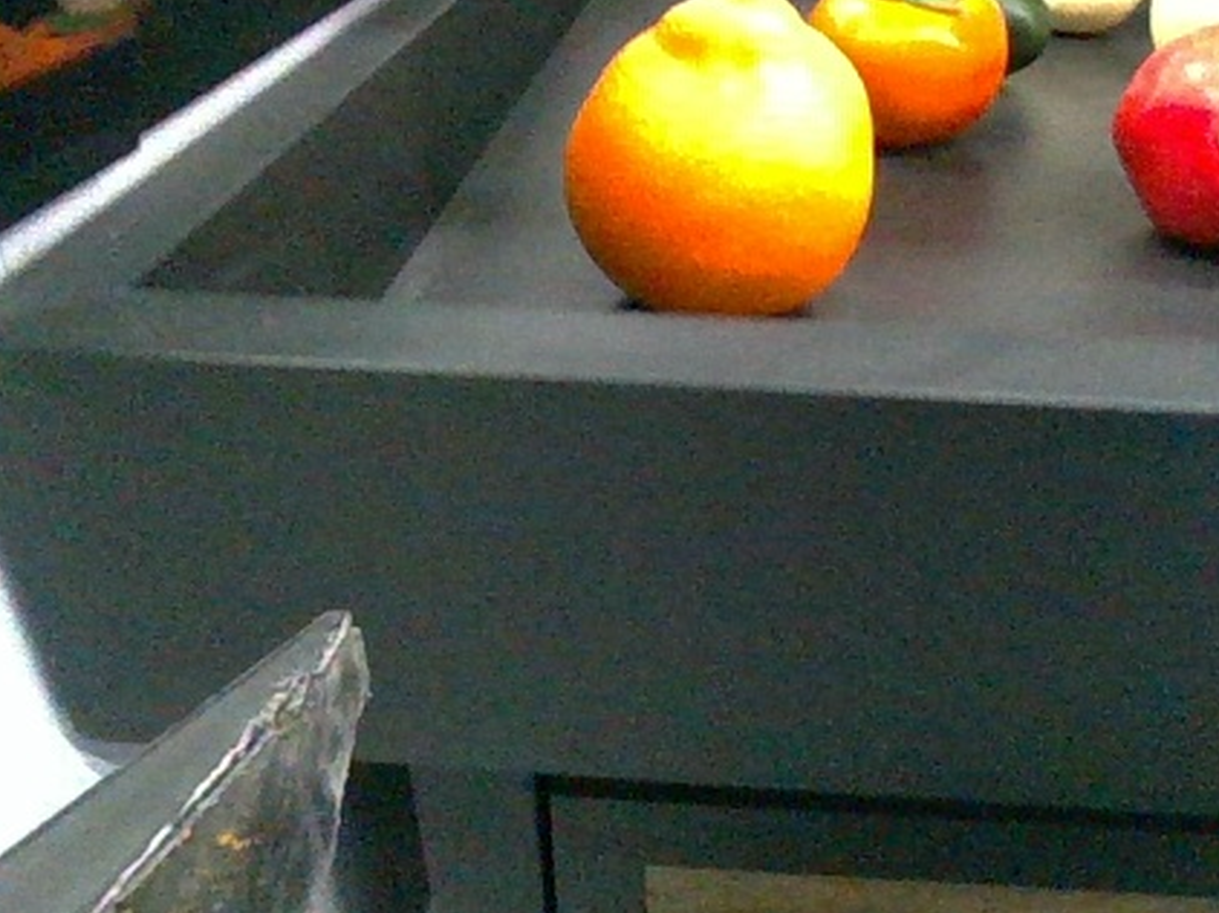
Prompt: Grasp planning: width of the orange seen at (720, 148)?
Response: Close to 8.7 centimetres.

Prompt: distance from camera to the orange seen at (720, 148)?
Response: Estimated at 28.5 centimetres.

